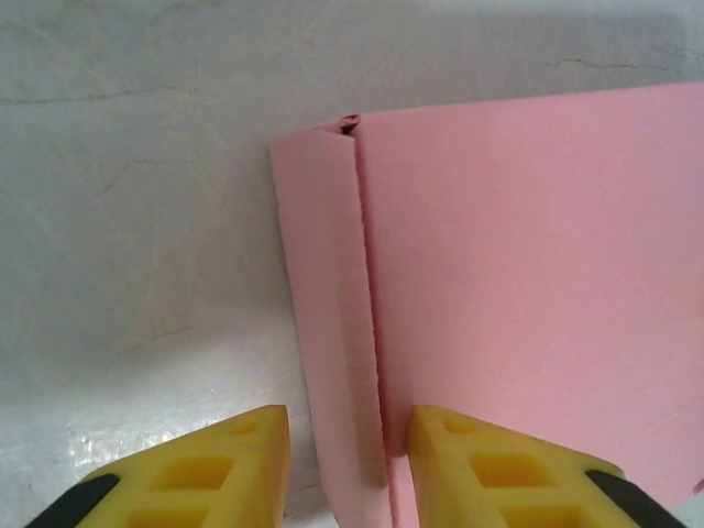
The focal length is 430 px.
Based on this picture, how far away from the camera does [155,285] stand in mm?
103

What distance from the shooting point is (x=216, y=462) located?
0.070 metres

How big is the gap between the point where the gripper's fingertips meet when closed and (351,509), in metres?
0.026

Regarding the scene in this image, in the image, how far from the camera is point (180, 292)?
0.106m

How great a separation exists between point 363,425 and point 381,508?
0.021 meters

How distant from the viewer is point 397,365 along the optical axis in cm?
8.8

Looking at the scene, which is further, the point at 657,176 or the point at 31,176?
the point at 657,176

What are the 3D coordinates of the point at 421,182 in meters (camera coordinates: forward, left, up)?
(0.083, -0.015, 0.016)

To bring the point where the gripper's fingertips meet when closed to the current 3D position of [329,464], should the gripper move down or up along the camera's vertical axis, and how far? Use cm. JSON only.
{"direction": "down", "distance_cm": 1.8}

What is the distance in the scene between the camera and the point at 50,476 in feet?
0.333

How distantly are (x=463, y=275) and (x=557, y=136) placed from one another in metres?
0.037

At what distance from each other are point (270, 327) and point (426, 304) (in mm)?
48

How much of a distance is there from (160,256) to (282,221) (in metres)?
0.030

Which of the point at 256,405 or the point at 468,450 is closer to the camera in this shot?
the point at 468,450

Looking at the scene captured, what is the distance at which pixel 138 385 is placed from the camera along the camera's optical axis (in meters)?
0.106

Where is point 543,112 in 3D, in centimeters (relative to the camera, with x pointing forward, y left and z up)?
(9.1, -4.2, 3.3)

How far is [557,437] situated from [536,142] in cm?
8.1

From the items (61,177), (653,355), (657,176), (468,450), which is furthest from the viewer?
(653,355)

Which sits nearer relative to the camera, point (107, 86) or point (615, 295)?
point (107, 86)

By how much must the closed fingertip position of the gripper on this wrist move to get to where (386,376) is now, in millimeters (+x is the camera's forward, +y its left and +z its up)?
(-6, -7, 13)

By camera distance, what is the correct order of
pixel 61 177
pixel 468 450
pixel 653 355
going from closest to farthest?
pixel 468 450 → pixel 61 177 → pixel 653 355

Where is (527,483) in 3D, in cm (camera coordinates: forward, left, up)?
(6.8, -2.9, -3.5)

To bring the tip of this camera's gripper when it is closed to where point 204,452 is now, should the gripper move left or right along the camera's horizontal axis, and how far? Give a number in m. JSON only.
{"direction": "left", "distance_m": 0.024}

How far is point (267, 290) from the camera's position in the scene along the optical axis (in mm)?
115

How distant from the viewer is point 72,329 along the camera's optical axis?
0.320 feet

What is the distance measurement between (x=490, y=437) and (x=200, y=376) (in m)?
0.073

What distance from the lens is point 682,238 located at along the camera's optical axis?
122 millimetres
